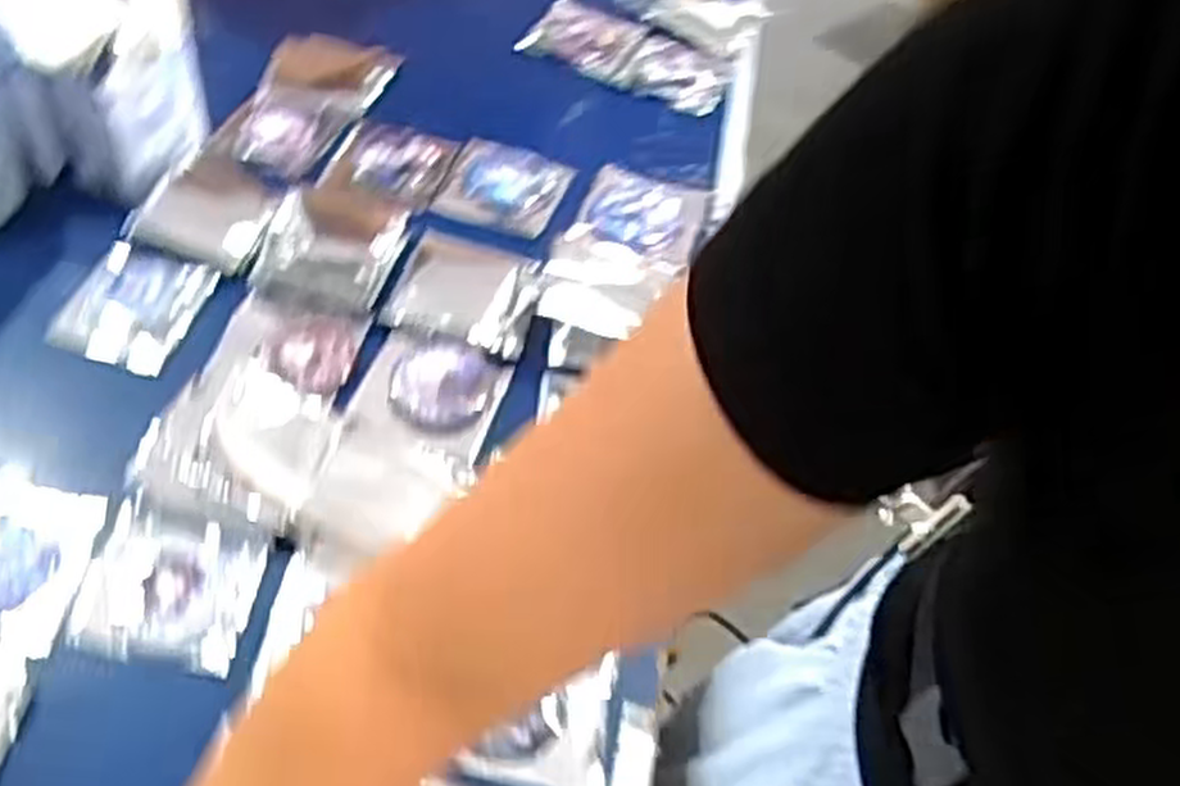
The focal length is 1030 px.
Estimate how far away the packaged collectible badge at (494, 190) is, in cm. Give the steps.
Edges: (451, 168), (554, 215)
Physical size: about 9.4 cm
Apparent size = sqrt((554 - 451)^2 + (215 - 168)^2) = 113 px
Depth = focal length * physical size / apparent size = 1030 * 9.4 / 113 = 85.7 cm
